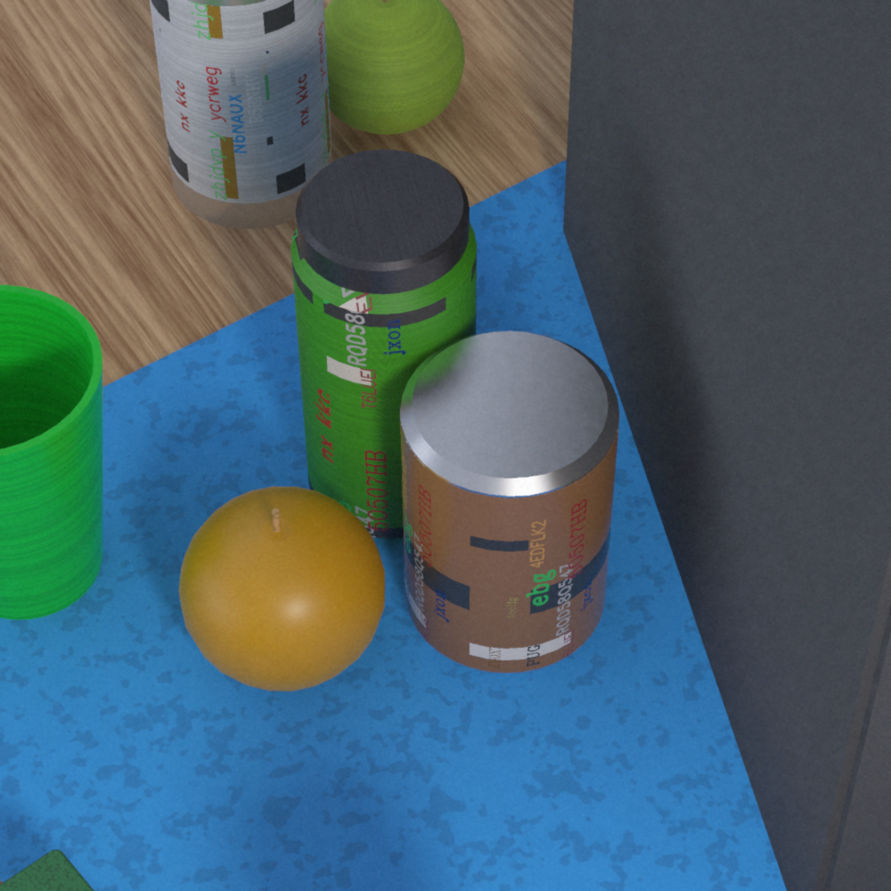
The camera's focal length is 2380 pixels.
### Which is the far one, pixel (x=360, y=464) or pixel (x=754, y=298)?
Pixel (x=360, y=464)

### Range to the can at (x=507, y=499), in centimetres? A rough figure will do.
78cm

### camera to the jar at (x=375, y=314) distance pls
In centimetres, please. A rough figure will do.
80cm

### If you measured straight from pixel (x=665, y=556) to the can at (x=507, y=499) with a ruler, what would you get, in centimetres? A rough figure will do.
13cm

